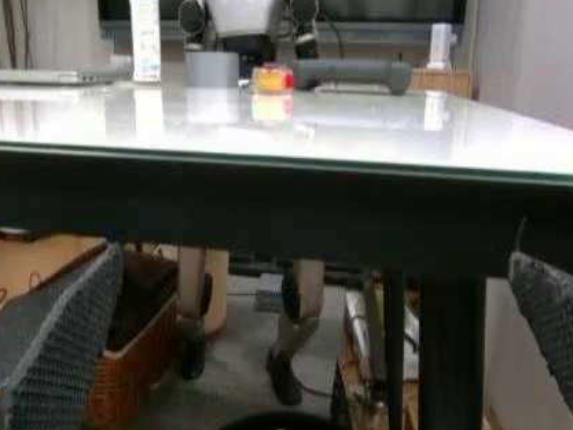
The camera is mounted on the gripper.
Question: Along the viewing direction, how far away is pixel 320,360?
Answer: 1.45 m.

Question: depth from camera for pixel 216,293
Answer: 1.50 m.

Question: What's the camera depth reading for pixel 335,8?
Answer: 2.42 m.

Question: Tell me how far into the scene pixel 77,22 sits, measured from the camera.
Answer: 2.79 m.

